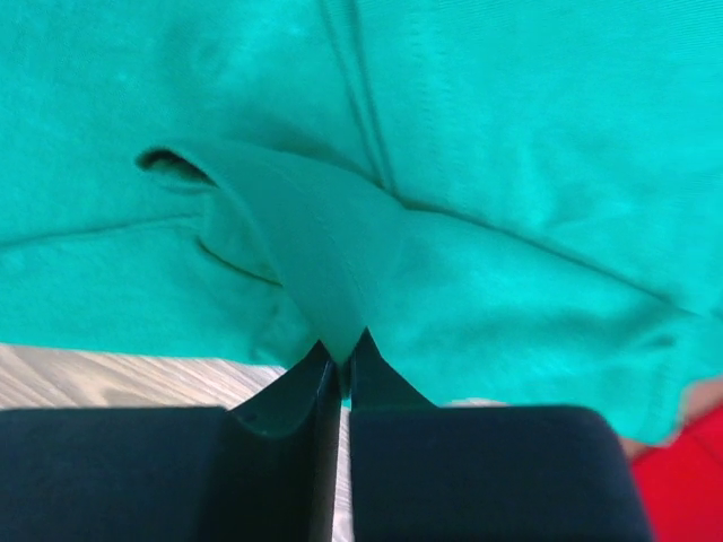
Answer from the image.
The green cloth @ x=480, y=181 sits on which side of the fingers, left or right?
Right
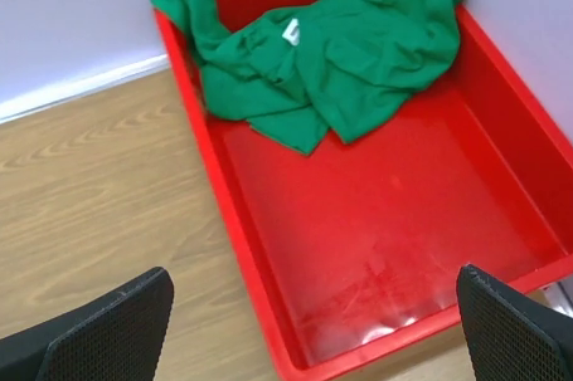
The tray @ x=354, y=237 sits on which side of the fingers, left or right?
Right
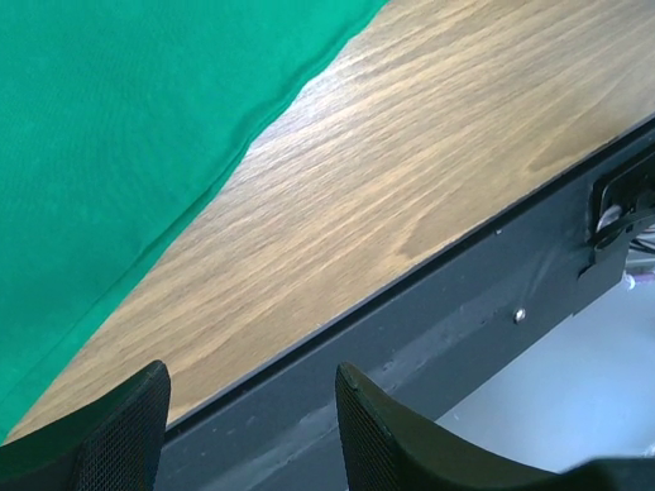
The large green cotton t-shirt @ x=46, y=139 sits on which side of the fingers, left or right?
Left
